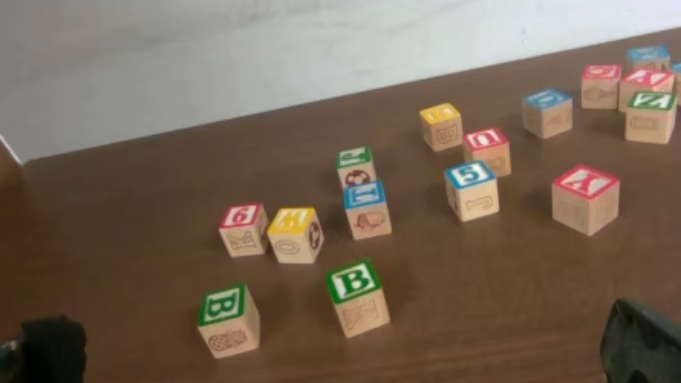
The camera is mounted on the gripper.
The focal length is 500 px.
In a per-half count of items, which half's total, right or left, does the wooden cube at pixel (583, 187) not add to?
A. right B. left
B.
A curtain drawn across the picture starting from the left side would cover which first, the block at pixel (360, 305) or the wooden cube at pixel (583, 187)?
A. the block B. the wooden cube
A.
